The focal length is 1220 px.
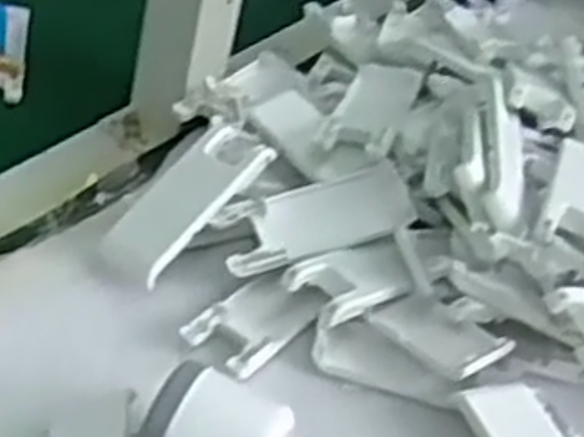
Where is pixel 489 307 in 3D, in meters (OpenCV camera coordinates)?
(0.096, 0.044, 0.617)

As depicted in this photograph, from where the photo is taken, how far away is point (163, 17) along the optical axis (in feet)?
2.269

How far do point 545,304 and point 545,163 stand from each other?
8.5 cm

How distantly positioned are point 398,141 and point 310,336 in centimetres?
13.5

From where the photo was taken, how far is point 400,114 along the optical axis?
699mm

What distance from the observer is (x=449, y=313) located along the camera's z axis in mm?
624

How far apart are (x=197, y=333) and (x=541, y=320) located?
0.170m

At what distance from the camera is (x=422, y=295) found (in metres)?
0.636

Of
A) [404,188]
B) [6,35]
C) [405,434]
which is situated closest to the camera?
[405,434]

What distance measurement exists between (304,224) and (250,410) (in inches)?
5.81

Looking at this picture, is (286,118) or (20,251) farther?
(286,118)

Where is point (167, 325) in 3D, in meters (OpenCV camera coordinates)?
(-0.061, 0.053, 0.598)

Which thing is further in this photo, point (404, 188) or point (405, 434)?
point (404, 188)

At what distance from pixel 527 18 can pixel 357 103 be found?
0.701ft

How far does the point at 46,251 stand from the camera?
61.8cm

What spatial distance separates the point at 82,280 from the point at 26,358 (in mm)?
57

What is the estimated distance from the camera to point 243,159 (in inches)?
25.57

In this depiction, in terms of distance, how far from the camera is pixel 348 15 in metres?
0.792

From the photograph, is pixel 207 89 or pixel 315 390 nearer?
pixel 315 390

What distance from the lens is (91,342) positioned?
58.5cm

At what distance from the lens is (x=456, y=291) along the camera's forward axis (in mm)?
625

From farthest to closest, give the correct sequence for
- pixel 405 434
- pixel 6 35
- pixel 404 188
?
pixel 6 35 > pixel 404 188 > pixel 405 434

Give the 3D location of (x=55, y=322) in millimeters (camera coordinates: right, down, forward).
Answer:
(-115, 51, 589)
